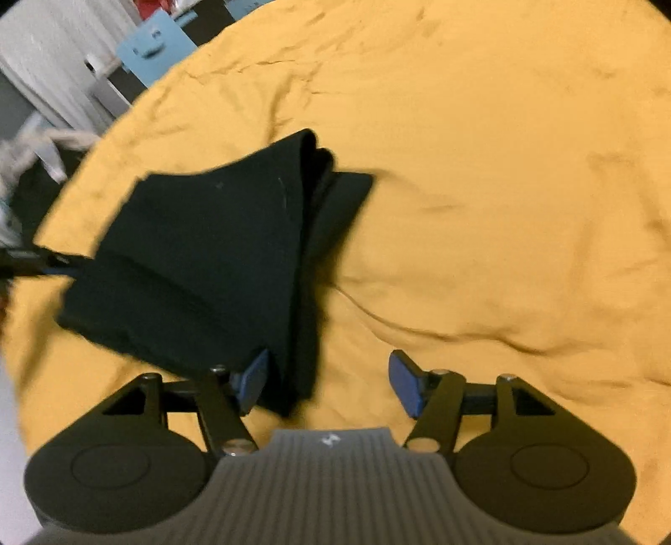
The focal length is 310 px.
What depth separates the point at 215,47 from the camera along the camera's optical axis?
0.52 meters

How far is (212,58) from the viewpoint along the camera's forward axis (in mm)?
507

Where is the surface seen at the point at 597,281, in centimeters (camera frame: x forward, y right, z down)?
(15.7, 17.8, 0.0)

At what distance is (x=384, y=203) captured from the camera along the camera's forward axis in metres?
0.25

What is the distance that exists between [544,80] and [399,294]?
1.027 ft

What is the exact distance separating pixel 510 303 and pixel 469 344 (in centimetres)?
3.8

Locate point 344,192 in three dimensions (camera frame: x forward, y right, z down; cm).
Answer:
(24.6, 0.9, -7.2)

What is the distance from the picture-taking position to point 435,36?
1.155 feet

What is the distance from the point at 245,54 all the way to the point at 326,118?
13.24 inches

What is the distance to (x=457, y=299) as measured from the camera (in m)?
0.19

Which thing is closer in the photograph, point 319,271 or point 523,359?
point 523,359

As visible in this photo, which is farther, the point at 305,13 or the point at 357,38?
the point at 305,13

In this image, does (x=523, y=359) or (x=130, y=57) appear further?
(x=130, y=57)

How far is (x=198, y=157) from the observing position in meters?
0.37

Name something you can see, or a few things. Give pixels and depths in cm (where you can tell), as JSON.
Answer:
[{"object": "pants", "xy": [218, 260]}, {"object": "bed", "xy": [503, 188], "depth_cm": 21.2}]

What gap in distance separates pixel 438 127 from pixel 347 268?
0.544 feet

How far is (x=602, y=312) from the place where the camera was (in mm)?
148

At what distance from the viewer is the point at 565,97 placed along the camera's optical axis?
0.22 metres
